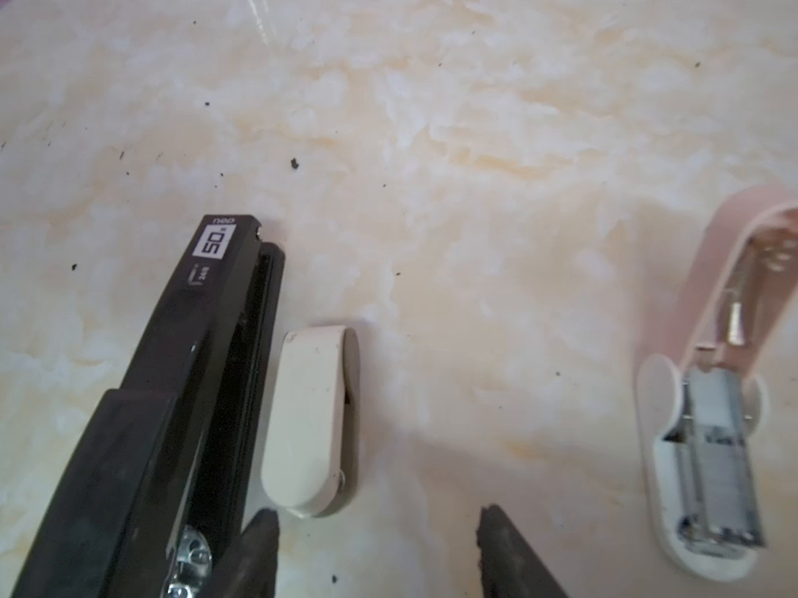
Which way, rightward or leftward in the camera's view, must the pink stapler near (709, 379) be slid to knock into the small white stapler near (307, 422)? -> leftward
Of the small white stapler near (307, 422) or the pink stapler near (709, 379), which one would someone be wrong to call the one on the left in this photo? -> the pink stapler
